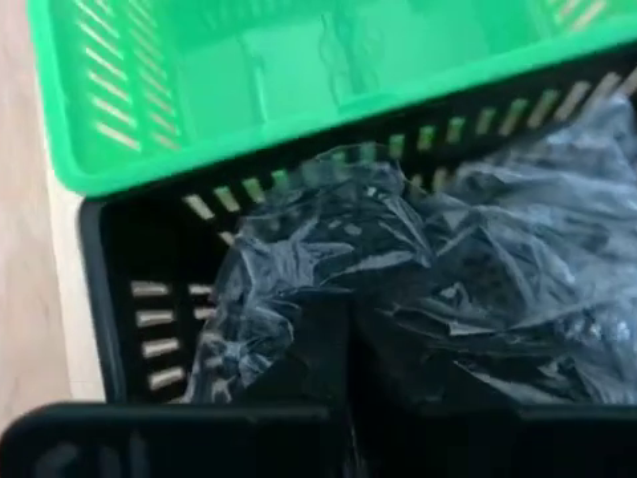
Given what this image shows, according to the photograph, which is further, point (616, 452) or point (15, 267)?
point (15, 267)

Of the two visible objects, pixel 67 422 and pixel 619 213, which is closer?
pixel 67 422

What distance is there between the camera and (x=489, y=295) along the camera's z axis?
3.86 inches

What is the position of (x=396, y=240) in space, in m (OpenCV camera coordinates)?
(0.018, 0.000, 0.099)

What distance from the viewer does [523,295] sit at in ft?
0.32

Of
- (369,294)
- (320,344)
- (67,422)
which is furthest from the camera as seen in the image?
(369,294)

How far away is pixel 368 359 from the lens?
3.04 inches

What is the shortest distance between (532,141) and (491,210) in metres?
0.02

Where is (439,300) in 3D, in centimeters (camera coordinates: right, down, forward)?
(2.7, 1.4, 9.6)

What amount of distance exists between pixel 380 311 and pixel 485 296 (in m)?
0.03

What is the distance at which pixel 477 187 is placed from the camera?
107 millimetres

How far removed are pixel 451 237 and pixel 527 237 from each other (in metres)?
0.02

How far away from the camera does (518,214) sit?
104 millimetres

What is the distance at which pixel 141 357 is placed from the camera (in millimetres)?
79

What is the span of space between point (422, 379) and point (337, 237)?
4.3cm

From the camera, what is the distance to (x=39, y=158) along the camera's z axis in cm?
11.7

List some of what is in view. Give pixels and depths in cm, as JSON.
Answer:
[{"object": "black tray", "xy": [141, 333], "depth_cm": 8.1}]

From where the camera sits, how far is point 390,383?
0.07 metres
